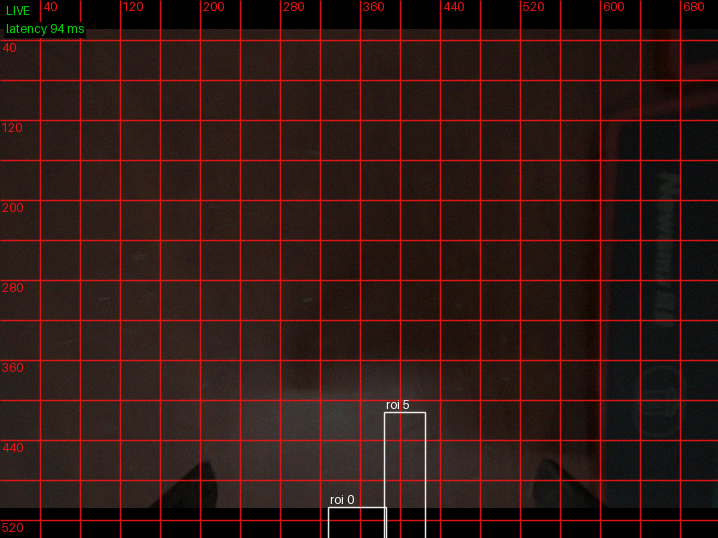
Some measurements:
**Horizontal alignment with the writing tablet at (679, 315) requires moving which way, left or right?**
right

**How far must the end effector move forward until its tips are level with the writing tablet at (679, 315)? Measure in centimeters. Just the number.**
1.4

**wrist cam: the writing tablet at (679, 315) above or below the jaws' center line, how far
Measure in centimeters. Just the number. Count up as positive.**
4.5

